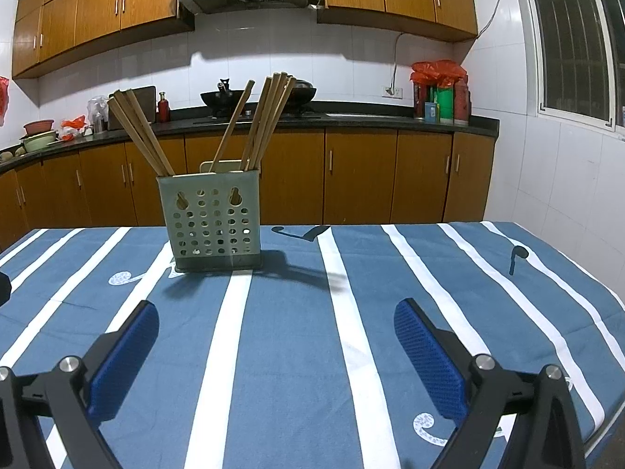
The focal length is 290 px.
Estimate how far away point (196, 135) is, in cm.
147.1
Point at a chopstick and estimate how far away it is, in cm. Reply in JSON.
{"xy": [267, 84], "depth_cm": 28.1}
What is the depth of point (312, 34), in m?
1.733
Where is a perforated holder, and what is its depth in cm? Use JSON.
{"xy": [210, 211], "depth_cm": 36.9}
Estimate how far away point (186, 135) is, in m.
1.469
